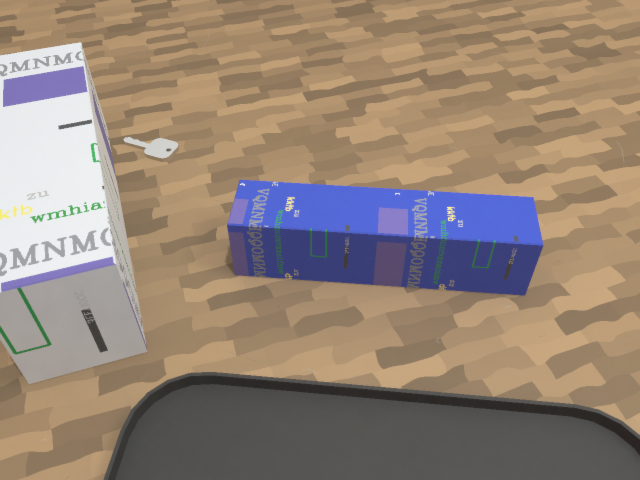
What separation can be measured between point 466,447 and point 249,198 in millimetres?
182

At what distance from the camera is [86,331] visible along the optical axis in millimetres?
325

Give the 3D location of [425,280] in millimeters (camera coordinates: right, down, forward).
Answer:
(63, 24, 378)

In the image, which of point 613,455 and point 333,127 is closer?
point 613,455

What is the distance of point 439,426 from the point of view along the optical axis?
319 millimetres

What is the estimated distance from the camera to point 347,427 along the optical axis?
31.9 centimetres

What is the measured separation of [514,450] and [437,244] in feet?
0.375

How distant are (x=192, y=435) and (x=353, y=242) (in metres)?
0.135

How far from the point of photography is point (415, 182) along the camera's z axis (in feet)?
1.484

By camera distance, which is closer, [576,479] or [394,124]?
[576,479]

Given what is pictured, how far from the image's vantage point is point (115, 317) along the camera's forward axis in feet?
1.066

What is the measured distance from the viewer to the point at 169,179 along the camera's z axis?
456 mm

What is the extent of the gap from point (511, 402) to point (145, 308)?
8.35 inches

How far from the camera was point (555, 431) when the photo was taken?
1.038 ft

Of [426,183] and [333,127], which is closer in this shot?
[426,183]

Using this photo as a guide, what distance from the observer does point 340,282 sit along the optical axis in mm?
387

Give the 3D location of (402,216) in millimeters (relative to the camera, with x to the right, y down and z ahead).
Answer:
(47, -14, 363)
